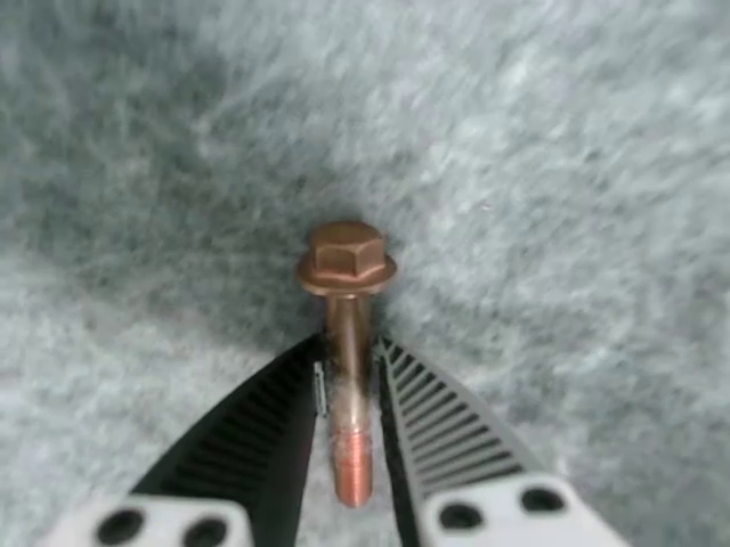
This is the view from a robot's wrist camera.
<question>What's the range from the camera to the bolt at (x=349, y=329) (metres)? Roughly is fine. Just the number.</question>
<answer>0.11</answer>
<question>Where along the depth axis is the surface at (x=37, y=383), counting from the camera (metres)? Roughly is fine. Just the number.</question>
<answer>0.13</answer>
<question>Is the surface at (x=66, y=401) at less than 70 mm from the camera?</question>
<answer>No</answer>
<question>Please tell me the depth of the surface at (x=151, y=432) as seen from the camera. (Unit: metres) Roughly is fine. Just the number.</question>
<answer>0.13</answer>
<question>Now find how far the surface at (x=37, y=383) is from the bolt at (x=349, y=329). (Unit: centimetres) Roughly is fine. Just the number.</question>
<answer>8</answer>
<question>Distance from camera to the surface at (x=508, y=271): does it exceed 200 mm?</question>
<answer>No</answer>
